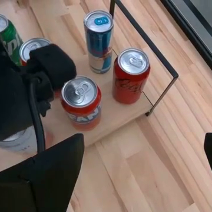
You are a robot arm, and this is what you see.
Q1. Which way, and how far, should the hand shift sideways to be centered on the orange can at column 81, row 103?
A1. 3.3 inches left

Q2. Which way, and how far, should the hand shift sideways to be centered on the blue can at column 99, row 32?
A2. 2.5 inches left

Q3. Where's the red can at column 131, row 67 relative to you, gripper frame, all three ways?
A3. 0.3 inches left; 0.2 inches up; 9.1 inches forward

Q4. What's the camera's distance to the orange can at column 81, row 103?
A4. 11.4 inches

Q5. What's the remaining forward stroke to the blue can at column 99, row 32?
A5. 10.4 inches

